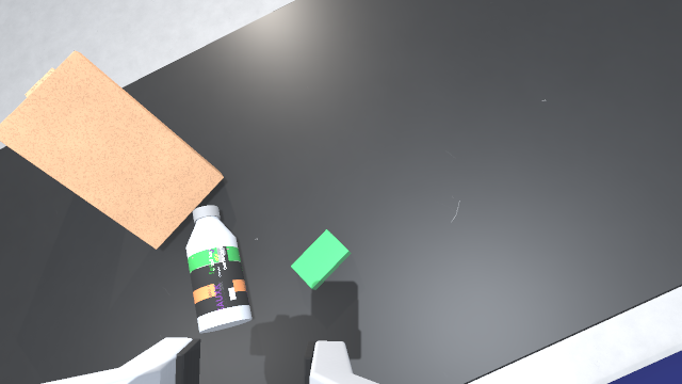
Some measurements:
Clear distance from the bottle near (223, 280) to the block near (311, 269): 55 millimetres
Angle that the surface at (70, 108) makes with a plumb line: 46°
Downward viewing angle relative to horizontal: 71°
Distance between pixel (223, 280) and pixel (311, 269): 96 millimetres
